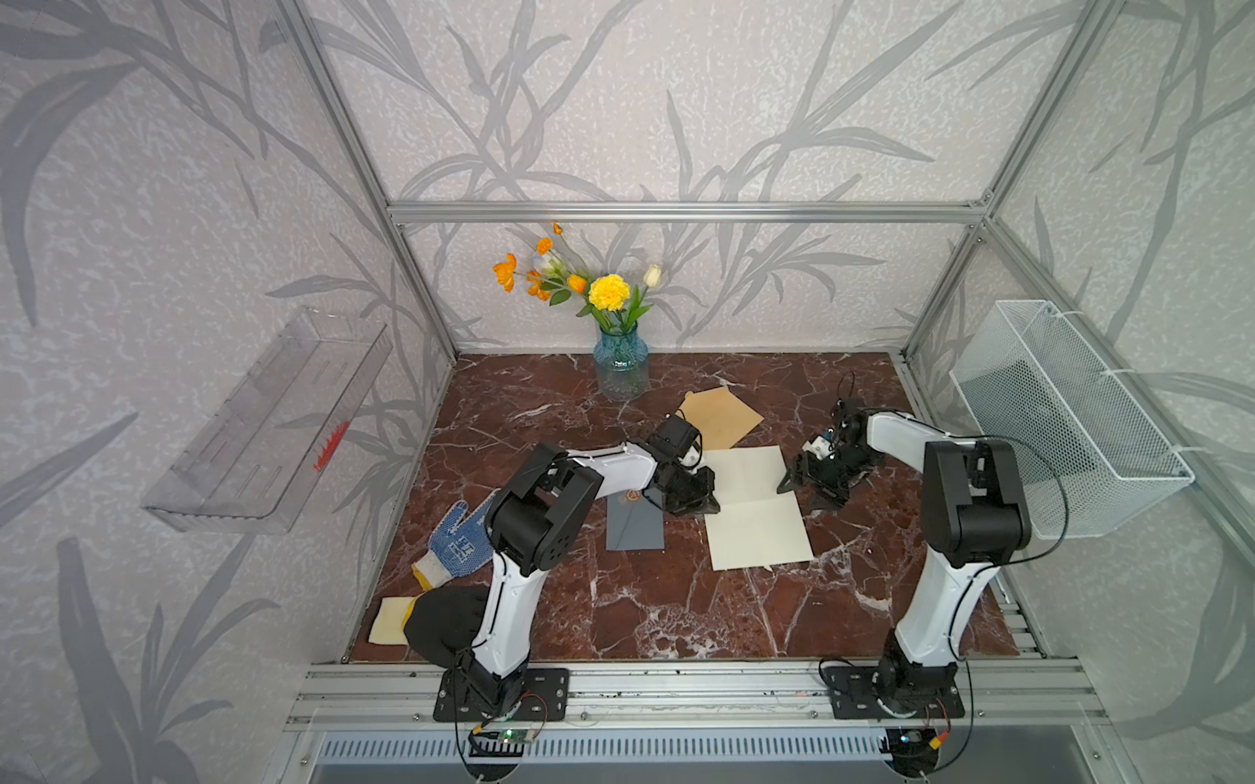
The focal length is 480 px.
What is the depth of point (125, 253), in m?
0.514
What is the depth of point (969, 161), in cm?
90.8
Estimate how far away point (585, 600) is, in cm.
84.9
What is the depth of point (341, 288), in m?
0.865
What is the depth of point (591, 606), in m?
0.842
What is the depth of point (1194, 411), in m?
0.614
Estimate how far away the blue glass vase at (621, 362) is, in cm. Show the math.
True size ≈ 12.0 cm
Edge pixels: (594, 364), (648, 360)
Apparent size = √((648 - 594)² + (364 - 360)²) = 54 px
Depth = focal length × true size / apparent size = 480 × 12.0 / 54 = 106.7 cm
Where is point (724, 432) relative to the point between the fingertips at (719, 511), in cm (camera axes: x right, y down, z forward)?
2.6, -14.6, 12.9
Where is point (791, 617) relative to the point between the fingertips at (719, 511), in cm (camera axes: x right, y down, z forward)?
10.9, 15.2, -11.6
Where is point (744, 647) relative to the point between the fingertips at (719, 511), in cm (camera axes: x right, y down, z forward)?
2.3, 18.9, -14.5
